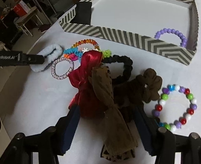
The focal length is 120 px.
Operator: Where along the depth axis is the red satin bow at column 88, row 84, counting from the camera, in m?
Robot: Roughly 0.173m from the viewpoint.
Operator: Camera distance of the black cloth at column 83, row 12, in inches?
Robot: 10.7in or so.
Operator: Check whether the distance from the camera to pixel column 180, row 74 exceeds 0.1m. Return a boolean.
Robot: True
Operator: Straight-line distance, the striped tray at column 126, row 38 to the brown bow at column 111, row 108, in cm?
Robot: Straight line: 12.7cm.
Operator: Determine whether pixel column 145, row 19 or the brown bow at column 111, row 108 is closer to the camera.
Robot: The brown bow at column 111, row 108, I think.
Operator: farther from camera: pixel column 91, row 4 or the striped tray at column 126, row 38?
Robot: That would be pixel column 91, row 4.
